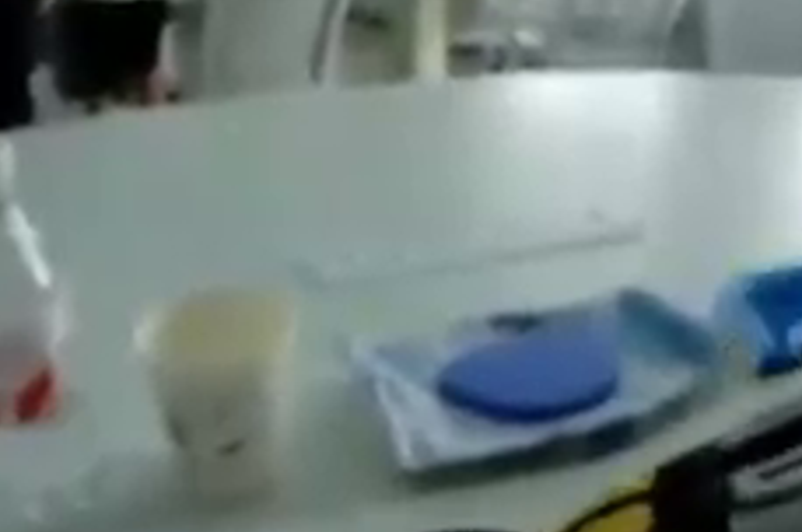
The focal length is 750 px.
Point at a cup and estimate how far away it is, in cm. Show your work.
Position in the image: (215, 337)
Endpoints: (217, 292), (217, 498)
Size in the image = 498 - 292 = 206 px
Real size ~ 9.6 cm
Depth = focal length * real size / size in the image = 750 * 9.6 / 206 = 35.0 cm
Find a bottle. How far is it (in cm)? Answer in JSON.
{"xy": [5, 302], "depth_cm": 25.2}
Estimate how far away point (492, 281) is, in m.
0.53
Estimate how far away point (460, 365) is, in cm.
41.5
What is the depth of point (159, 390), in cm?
29.6
